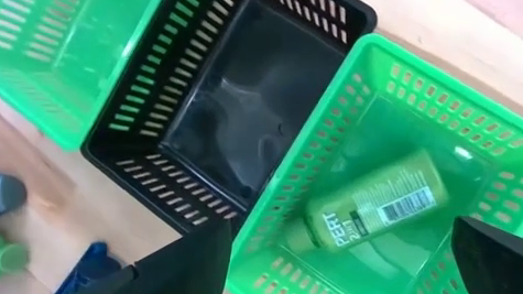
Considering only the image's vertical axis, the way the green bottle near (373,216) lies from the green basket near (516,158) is down.
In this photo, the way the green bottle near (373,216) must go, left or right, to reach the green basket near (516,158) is right.
